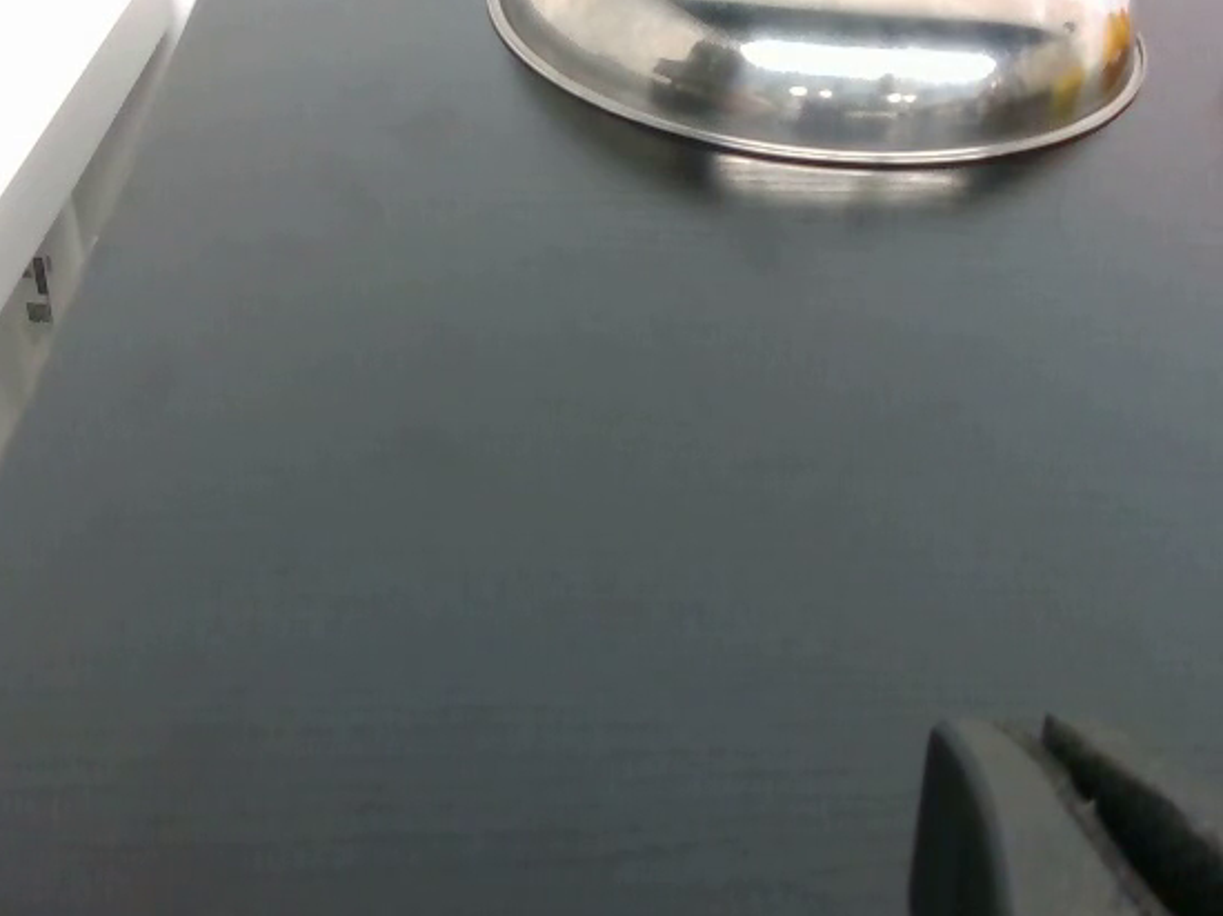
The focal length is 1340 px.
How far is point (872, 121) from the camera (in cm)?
41.9
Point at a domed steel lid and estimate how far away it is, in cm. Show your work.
Pixel: (879, 45)
Edge pixels: (510, 44), (1139, 44)
Size in pixels = 1139 - 510 = 629 px
Physical size ≈ 21.1 cm
Distance = focal length × physical size / size in pixels = 1340 × 21.1 / 629 = 45.0 cm
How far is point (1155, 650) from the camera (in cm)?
26.3
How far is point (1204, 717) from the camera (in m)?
0.25
